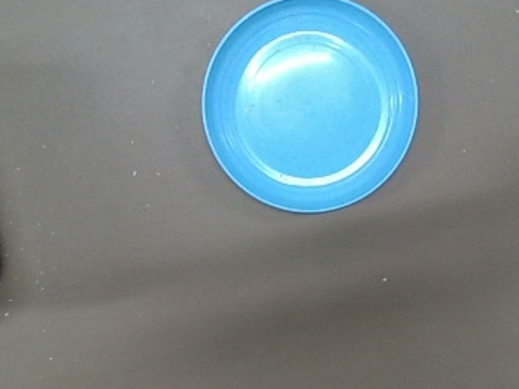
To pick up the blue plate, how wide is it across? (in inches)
7.8 inches
